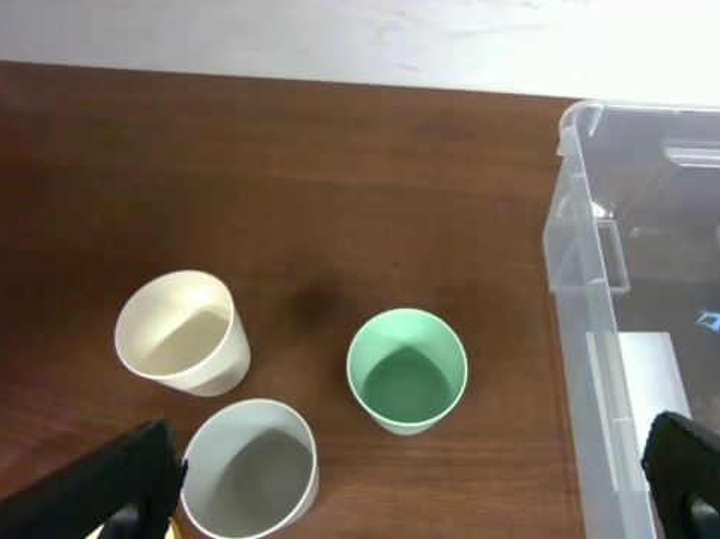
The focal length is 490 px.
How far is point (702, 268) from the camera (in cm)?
44.6
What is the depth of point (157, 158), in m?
0.504
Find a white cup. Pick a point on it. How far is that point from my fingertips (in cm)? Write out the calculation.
Where the fingertips would meet: at (412, 443), depth ≈ 9.5 cm
White cup: at (181, 338), depth ≈ 36.1 cm
Forward = object depth − fingertip depth = 36.1 − 9.5 = 26.6 cm
Right of the fingertips ≈ -17.4 cm
Down from the fingertips ≈ 1.7 cm
Total distance = √(forward² + right² + down²) = √(26.6² + (-17.4)² + 1.7²) = 31.8 cm
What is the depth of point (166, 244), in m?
0.451
